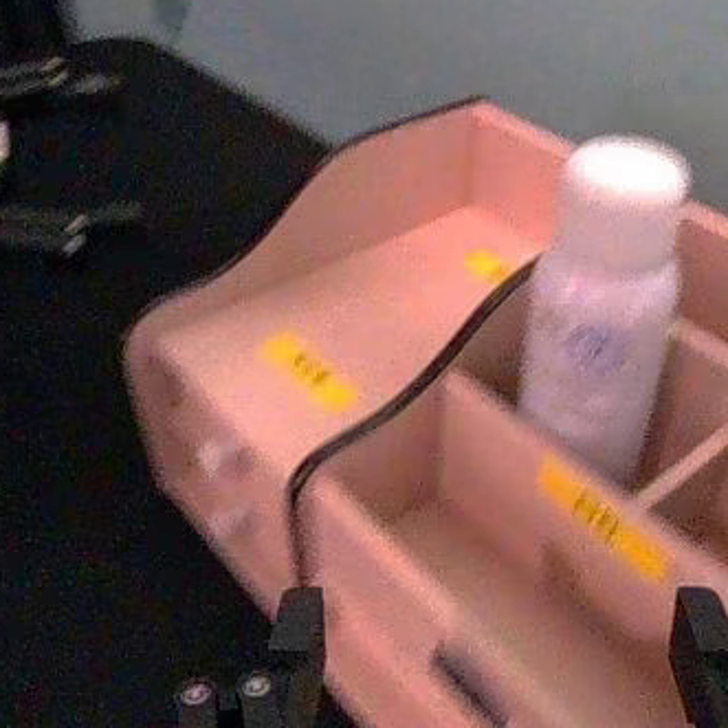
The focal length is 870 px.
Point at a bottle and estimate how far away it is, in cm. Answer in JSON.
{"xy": [608, 273], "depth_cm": 24.4}
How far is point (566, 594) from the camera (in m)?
0.293
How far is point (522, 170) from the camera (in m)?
0.396
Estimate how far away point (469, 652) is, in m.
0.238
